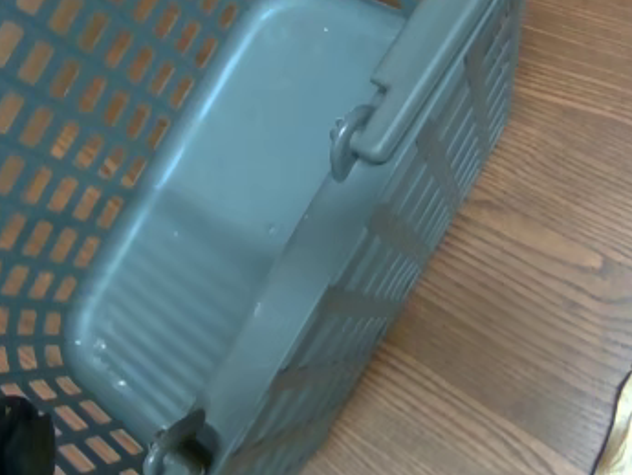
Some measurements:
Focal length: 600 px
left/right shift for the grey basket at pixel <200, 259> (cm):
left 10.0
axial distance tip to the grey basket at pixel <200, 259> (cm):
33.2
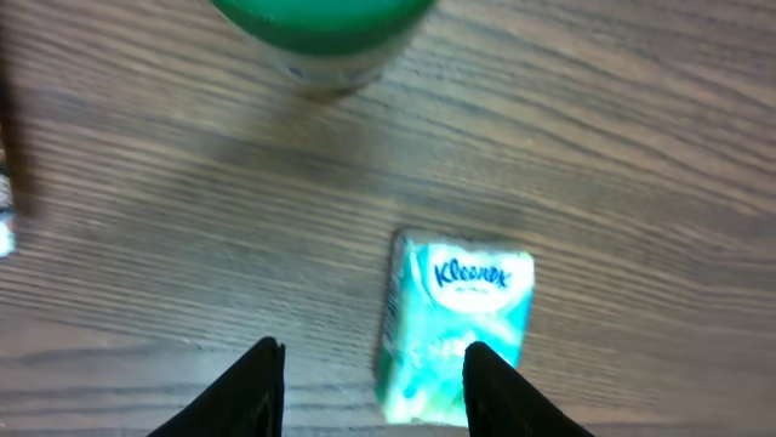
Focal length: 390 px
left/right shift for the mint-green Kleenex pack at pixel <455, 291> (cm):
right 2.5
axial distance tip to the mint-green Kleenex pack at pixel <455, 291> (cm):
4.6
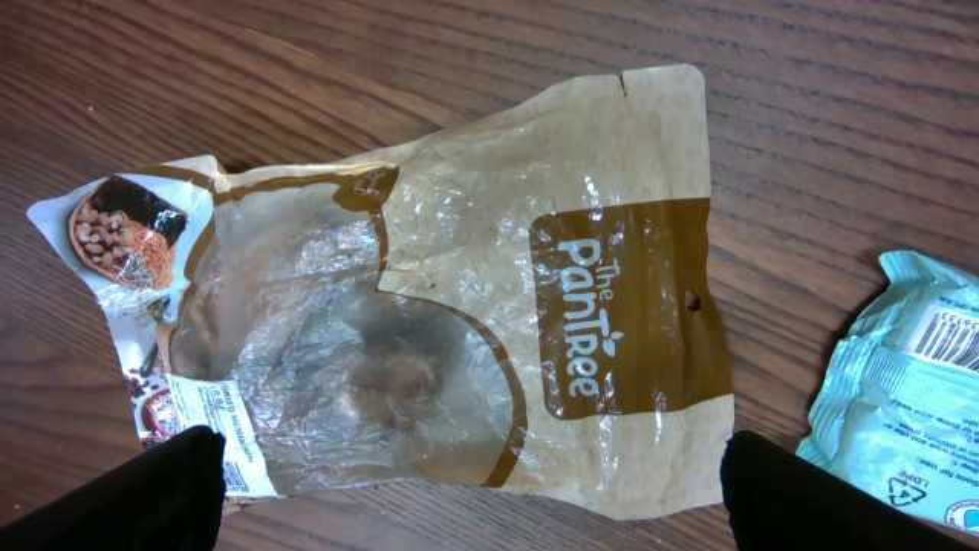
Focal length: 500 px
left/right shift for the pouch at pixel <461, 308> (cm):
left 0.8
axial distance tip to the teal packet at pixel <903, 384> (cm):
4.9
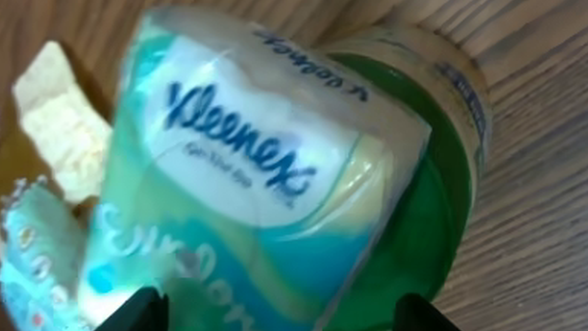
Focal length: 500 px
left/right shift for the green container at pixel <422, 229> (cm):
right 2.6
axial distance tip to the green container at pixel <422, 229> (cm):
1.2
